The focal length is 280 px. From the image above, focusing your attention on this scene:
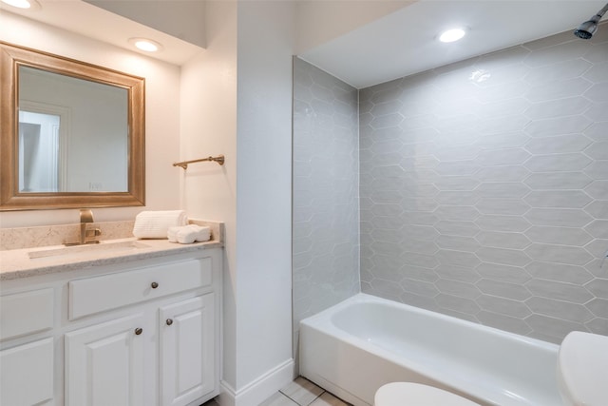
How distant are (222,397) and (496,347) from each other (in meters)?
1.66

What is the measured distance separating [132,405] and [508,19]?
2.62 m

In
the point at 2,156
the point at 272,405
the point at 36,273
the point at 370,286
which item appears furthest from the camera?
the point at 370,286

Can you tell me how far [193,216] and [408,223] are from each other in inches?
60.6

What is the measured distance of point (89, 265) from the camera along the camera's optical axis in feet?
3.84

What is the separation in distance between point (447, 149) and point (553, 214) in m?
0.70

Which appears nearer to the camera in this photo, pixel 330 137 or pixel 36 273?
pixel 36 273

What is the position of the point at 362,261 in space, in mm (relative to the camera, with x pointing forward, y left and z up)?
(2420, -498, -502)

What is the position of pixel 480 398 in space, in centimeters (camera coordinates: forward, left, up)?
(121, -75, -84)

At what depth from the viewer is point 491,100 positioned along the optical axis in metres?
1.78

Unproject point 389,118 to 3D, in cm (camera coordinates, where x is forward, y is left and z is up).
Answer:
(223, -67, 66)

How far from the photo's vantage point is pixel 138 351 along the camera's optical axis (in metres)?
1.33

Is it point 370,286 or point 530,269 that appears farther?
point 370,286

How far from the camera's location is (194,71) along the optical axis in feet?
6.13

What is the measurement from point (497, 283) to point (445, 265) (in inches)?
12.3

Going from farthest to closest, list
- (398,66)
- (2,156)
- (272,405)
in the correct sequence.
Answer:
(398,66) > (272,405) > (2,156)

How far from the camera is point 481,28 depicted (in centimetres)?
152

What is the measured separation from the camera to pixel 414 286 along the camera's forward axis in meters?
2.13

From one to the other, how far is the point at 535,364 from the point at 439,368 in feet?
1.70

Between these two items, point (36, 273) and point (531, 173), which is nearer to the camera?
point (36, 273)

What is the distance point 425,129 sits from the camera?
2.06m

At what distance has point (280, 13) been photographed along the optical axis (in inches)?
69.6

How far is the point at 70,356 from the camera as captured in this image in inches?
44.9
